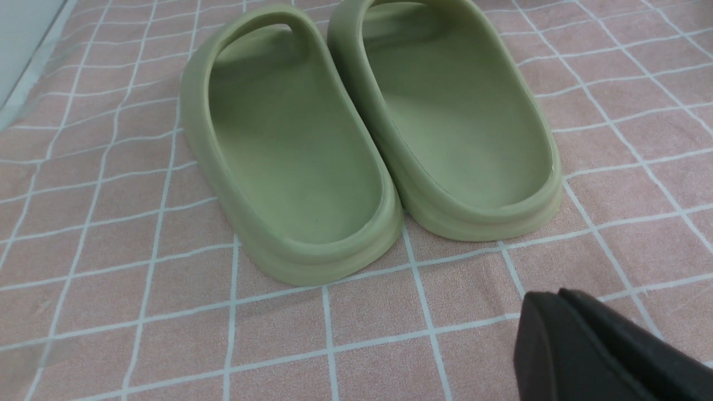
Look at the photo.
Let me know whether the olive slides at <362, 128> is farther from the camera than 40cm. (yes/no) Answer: No.
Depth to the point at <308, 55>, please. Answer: 35.3cm.
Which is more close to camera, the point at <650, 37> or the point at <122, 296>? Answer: The point at <122, 296>.
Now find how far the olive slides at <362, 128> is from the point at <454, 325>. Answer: 12.3cm.
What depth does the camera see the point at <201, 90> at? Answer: 30.3cm.
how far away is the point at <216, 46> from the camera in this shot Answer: 31.3cm.
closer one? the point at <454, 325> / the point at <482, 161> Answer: The point at <454, 325>.
